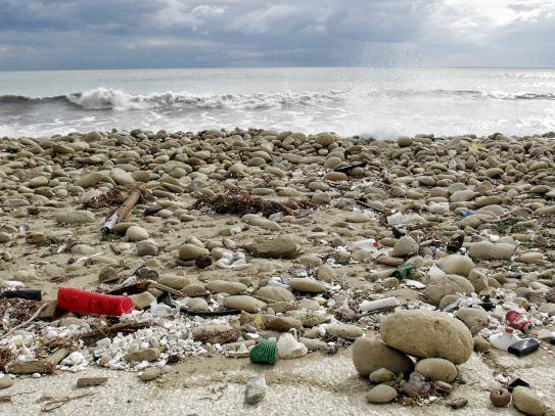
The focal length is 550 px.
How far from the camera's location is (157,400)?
2.71 m

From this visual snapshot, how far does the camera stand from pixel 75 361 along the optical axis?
10.3 feet

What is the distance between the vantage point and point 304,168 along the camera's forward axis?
9868 millimetres

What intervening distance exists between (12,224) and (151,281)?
3.11 metres

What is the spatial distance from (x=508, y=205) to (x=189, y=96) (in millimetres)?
17738

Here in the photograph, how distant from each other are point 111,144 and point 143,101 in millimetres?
10375

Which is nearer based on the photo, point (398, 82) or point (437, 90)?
point (437, 90)

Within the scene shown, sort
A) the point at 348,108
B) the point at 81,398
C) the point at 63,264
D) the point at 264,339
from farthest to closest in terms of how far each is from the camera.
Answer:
the point at 348,108 > the point at 63,264 > the point at 264,339 > the point at 81,398

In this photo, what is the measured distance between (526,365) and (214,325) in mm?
1863

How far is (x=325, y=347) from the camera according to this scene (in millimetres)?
3210

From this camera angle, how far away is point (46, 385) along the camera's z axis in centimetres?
290

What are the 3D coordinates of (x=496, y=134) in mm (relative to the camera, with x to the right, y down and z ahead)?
(5021, -1689, 12556)

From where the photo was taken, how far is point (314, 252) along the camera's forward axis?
5.19 metres

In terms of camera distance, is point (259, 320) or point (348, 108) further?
point (348, 108)

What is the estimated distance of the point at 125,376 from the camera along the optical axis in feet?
9.71

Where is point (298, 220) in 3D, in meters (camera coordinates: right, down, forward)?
(0.25, 0.14, 6.38)

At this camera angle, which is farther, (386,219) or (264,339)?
(386,219)

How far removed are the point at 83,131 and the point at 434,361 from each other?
14.0 m

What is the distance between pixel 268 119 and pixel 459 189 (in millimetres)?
10545

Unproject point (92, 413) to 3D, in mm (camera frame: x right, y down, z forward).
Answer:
(-865, 963, 2614)

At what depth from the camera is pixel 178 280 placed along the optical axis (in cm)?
422

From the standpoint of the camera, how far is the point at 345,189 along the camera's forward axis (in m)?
8.14

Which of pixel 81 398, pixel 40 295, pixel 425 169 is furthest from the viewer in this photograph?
pixel 425 169
